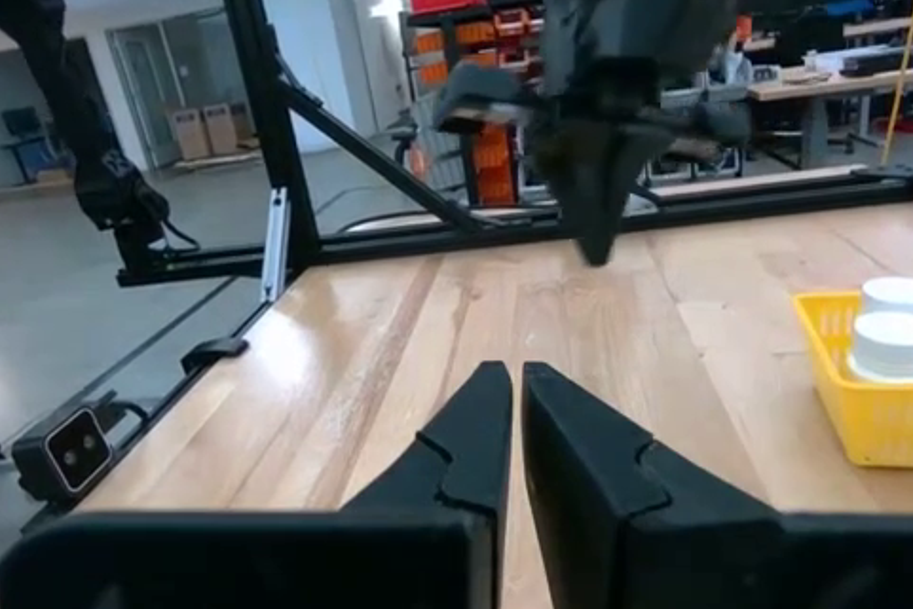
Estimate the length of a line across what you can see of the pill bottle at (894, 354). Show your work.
True size ≈ 3.6 cm
Edge pixels: (894, 313), (894, 384)
Size in the image = 384 - 313 = 71 px
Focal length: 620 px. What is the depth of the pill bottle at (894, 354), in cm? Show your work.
Distance = focal length * true size / size in the image = 620 * 3.6 / 71 = 31.4 cm
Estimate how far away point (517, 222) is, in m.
0.772
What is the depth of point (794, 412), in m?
0.371
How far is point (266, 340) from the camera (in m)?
0.614
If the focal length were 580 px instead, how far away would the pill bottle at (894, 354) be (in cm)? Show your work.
Distance = focal length * true size / size in the image = 580 * 3.6 / 71 = 29.4 cm
